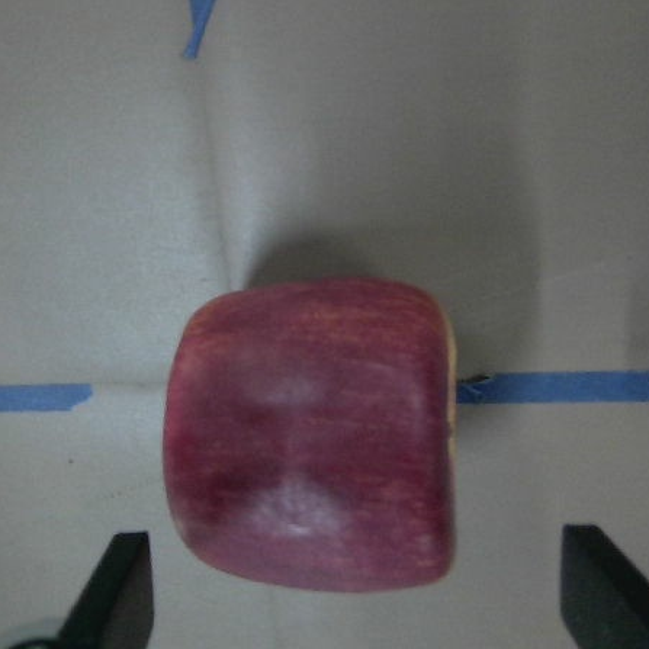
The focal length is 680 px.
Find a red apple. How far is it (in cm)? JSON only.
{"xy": [309, 394], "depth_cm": 14.0}
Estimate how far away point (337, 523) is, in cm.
13.7
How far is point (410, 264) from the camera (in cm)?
18.8
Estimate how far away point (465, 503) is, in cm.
21.2
